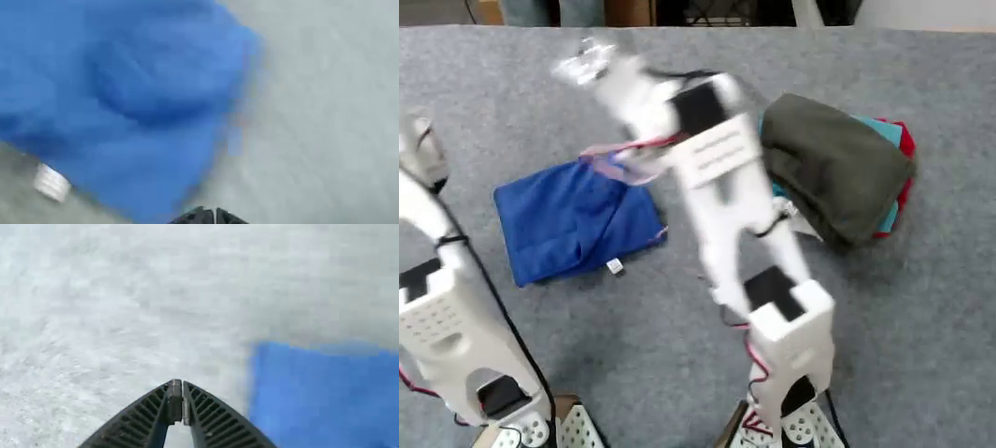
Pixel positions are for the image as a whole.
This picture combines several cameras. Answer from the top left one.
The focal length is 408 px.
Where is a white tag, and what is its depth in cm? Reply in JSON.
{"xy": [49, 182], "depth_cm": 24.8}
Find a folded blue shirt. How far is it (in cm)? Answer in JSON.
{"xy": [108, 80], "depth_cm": 25.0}
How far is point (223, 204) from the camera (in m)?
0.27
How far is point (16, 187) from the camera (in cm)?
24.5
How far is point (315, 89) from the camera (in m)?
0.28
